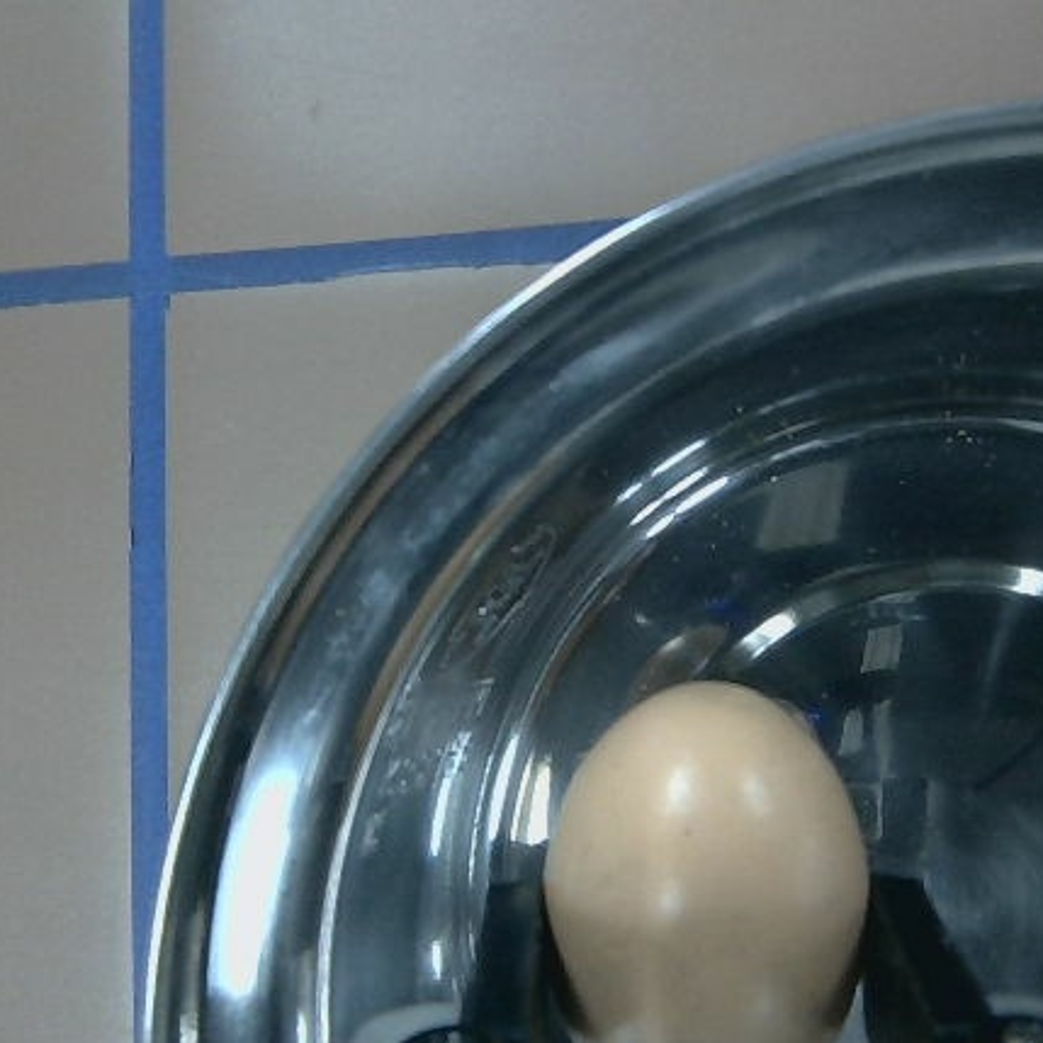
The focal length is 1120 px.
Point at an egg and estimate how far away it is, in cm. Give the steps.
Position in the image: (708, 854)
Endpoints: (553, 932), (866, 873)
Size in pixels = sqrt((866 - 553)**2 + (932 - 873)**2) = 319 px
Real size ~ 4.2 cm
Depth = focal length * real size / size in pixels = 1120 * 4.2 / 319 = 14.7 cm
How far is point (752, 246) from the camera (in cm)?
15.9
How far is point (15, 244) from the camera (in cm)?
30.1
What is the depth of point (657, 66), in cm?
28.4
